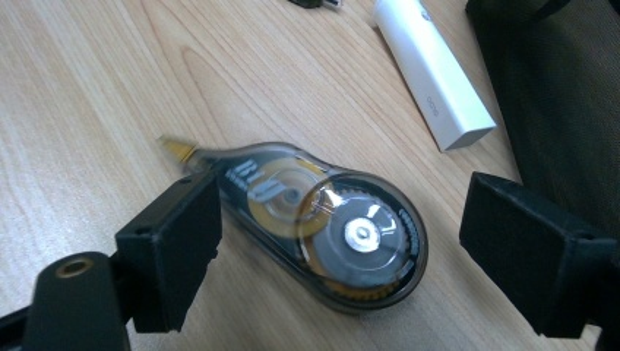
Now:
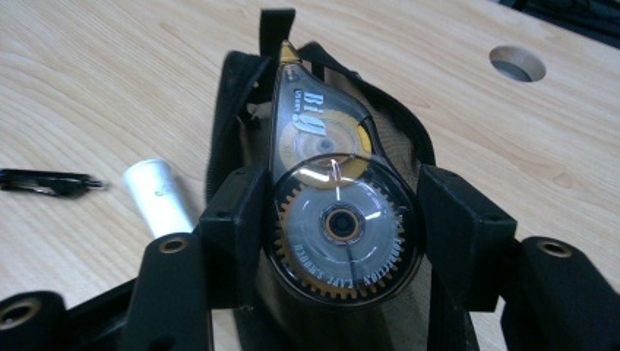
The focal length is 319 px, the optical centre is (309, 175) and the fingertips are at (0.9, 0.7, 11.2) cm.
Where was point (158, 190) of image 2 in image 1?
[424, 14]
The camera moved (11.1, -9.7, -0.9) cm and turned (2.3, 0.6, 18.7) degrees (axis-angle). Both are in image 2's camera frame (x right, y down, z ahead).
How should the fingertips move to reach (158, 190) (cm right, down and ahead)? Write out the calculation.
Match in image 1: (424, 14)
Lens distortion: small
With the camera's turn undone = (424, 14) rotated by (-2.3, -0.6, -18.7) degrees = (364, 3)
Shift in x = 364 − 158 = 206 px
Pixels from centre = 364 − 309 = 55 px
Depth = (focal length × move right − pixels from centre × move ahead) ÷ shift = (319 × 11.1 − 55 × (-0.9)) ÷ 206 = (3540.9 − (-49.5)) ÷ 206 = 3590.4 ÷ 206 = 17.4 cm
Right of the camera = (x − centre x) × depth ÷ focal length = (158 − 309) × 17.4 ÷ 319 = -8.2 cm
Down from the camera = (y − centre y) × depth ÷ focal length = (190 − 175) × 17.4 ÷ 319 = 0.8 cm
From the fingertips = (right, down, depth) − fingertips = (-8.2, 0.8, 17.4) − (0.9, 0.7, 11.2) = (-9.1, 0.1, 6.2) cm
Between the fingers? no
